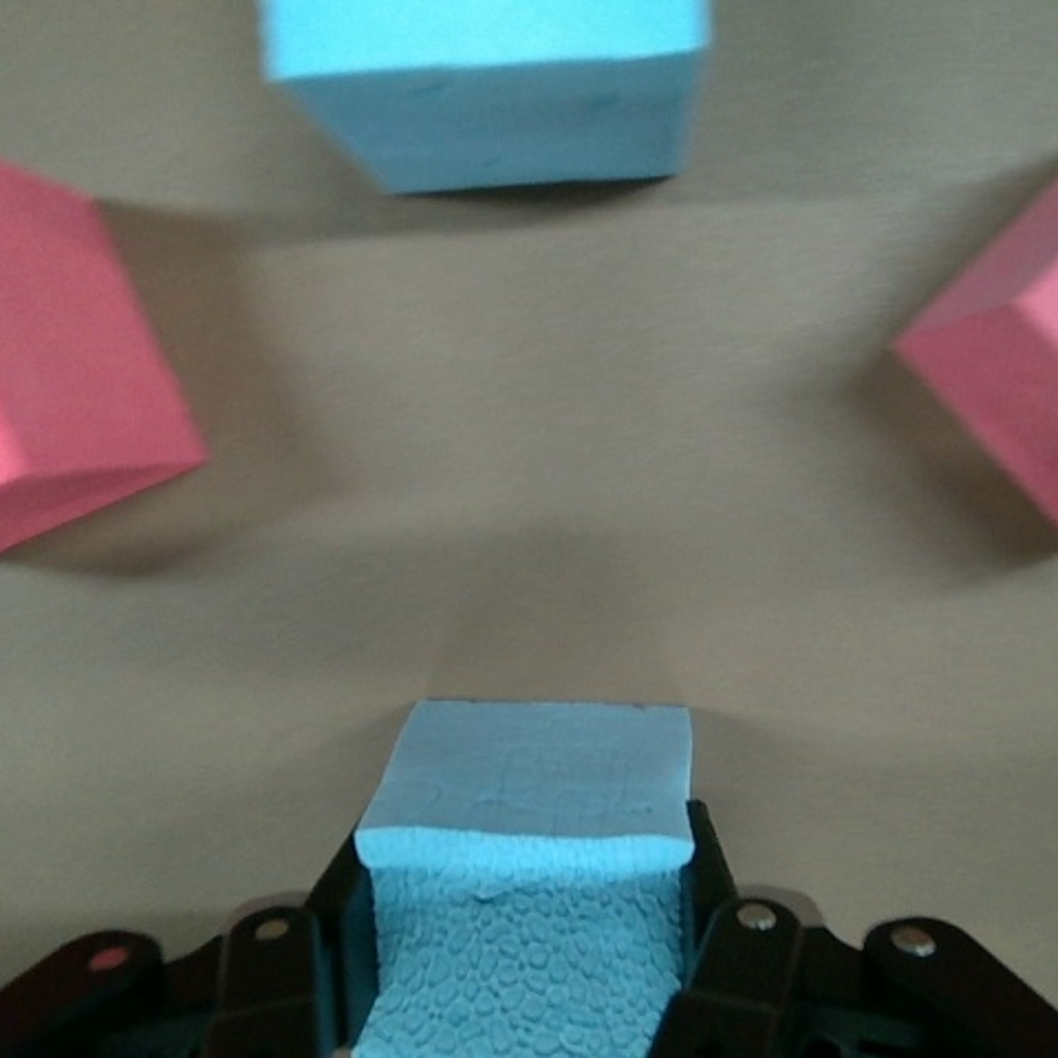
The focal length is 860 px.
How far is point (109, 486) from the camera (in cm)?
16.3
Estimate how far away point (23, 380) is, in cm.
13.6
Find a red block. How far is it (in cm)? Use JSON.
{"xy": [29, 395], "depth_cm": 13.6}
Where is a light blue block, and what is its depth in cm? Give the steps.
Location: (450, 93)
Edge pixels: (294, 96), (695, 96)
Apparent span = 695 - 294 = 401 px
True span ≈ 6.1 cm
Depth = focal length · true span / apparent span = 860 · 6.1 / 401 = 13.1 cm
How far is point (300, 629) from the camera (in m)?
0.188
